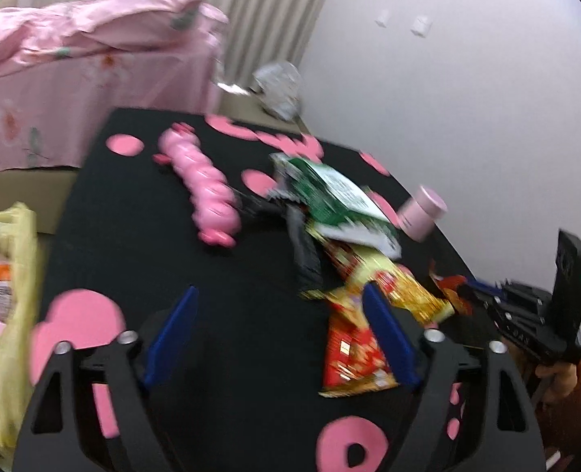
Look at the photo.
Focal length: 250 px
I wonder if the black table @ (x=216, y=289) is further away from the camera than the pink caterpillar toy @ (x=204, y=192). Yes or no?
no

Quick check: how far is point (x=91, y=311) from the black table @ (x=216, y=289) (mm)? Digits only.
88

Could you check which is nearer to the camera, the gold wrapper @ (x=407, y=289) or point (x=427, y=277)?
gold wrapper @ (x=407, y=289)

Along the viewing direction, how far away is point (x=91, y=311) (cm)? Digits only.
11.0

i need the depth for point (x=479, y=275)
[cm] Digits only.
55.4

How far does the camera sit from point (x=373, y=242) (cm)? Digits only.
20.5

